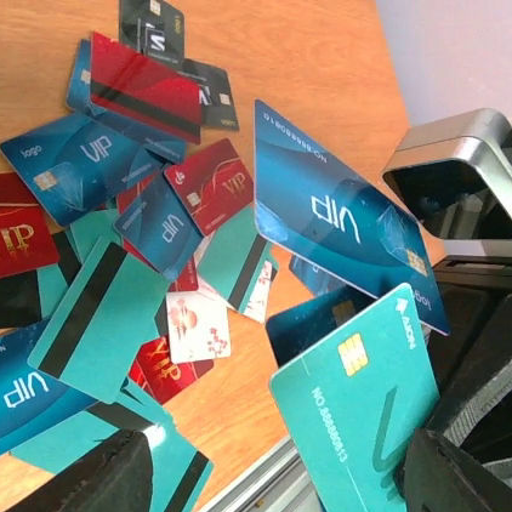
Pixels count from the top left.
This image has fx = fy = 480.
When painting this scene from back to front, would the teal VIP card at <89, 345> be painted before the teal credit card at <353, 397>? Return JSON.
Answer: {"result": "yes"}
If the teal VIP card at <89, 345> rolls and bumps the teal credit card at <353, 397>, does the teal credit card at <353, 397> get pushed left or right as the camera sees it? Return JSON.
Answer: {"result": "right"}
If this photo were mirrored by mistake, on which side of the teal credit card at <353, 397> would the teal VIP card at <89, 345> appear, right or left? Return JSON.
Answer: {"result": "right"}
With +z pointing forward from the camera, does the teal credit card at <353, 397> have the greater z coordinate compared with the teal VIP card at <89, 345>? Return JSON.
Answer: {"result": "no"}
